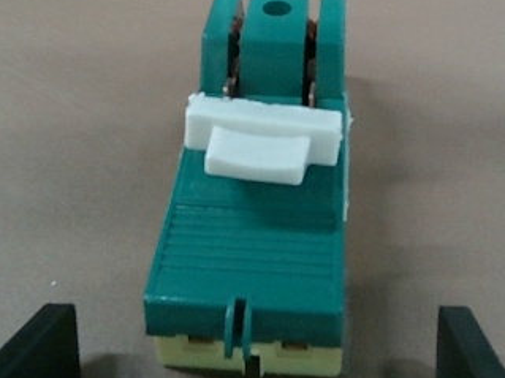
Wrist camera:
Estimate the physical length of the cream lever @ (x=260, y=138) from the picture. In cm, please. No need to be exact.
Around 4 cm, longest side.
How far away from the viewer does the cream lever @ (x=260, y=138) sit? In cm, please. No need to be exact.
Estimated at 15 cm.
